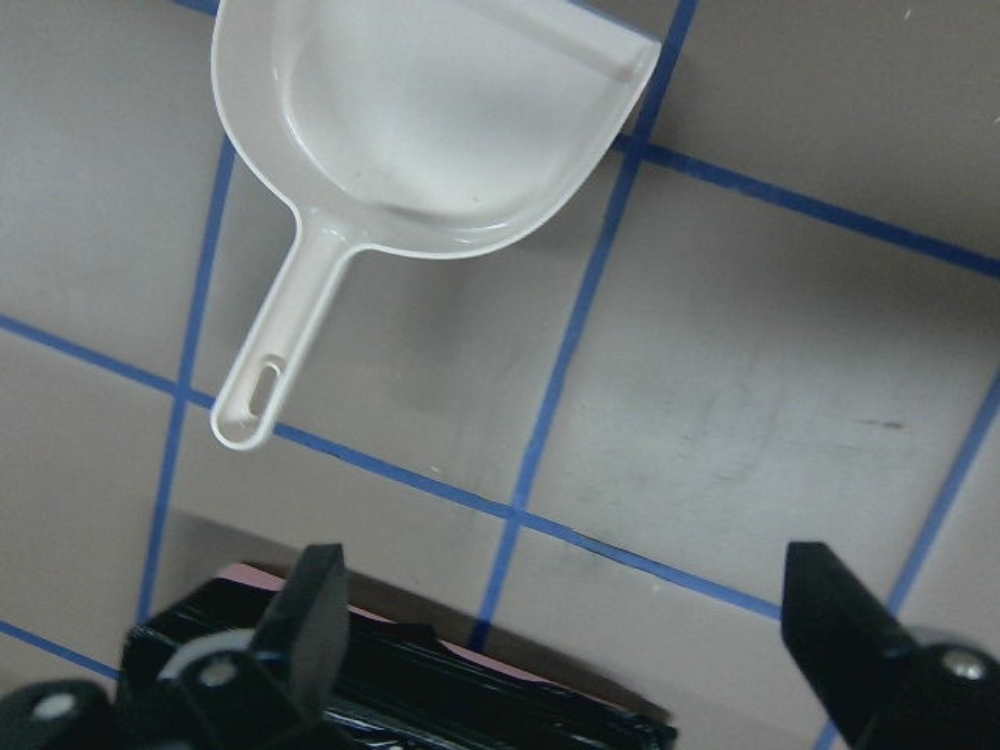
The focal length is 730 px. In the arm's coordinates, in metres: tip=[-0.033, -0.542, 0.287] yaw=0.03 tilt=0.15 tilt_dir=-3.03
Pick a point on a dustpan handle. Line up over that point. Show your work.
Dustpan handle: at (261, 375)
Where the gripper would land: (617, 332)
Offset right in the picture ≈ -0.188 m
Offset up in the picture ≈ -0.013 m
Picture right, in the arm's axes = (cos(yaw), sin(yaw)) = (cos(0.03), sin(0.03)) = (1.000, 0.030)
Picture up, in the arm's axes = (-sin(yaw), cos(yaw)) = (-0.030, 1.000)
Move = offset right × picture right + offset up × picture up = -0.188 × (1.000, 0.030) + (-0.013) × (-0.030, 1.000) = (-0.188, -0.019) m
Goal = tip + move = (-0.033, -0.542) + (-0.188, -0.019) = (-0.221, -0.561) m
Distance to move = √((-0.188)² + (-0.019)²) = 0.189 m
Lined up before moving (within 0.02 m)? 0.189 ≥ 0.02, so no
